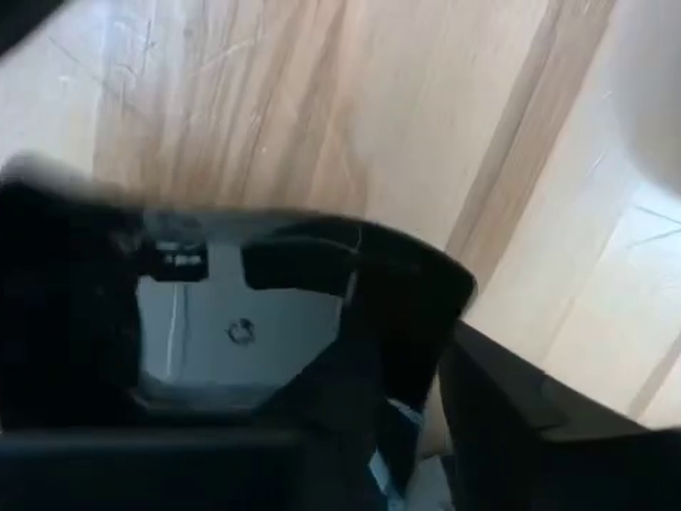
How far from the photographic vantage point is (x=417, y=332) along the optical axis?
112 mm

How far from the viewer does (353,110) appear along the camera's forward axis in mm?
107

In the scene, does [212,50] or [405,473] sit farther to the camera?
[405,473]

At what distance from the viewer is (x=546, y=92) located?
108mm

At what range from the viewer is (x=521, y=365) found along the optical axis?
0.077m

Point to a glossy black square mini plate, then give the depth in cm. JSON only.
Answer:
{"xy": [195, 320], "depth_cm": 11.2}

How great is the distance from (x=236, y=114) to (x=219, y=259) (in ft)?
0.109

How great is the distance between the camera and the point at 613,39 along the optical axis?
0.341 ft

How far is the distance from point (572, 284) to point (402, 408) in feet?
0.196

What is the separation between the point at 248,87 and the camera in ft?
0.340

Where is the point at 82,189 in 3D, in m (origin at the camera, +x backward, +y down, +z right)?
(-0.108, -0.015, -0.059)

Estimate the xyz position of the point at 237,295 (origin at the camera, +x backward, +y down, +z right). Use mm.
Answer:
(-111, 10, -24)

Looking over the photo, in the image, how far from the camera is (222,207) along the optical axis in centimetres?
11.2

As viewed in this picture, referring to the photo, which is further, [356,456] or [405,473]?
[405,473]

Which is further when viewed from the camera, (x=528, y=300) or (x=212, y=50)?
(x=528, y=300)

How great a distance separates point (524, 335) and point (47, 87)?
0.441 feet

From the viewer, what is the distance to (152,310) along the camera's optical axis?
11.1cm
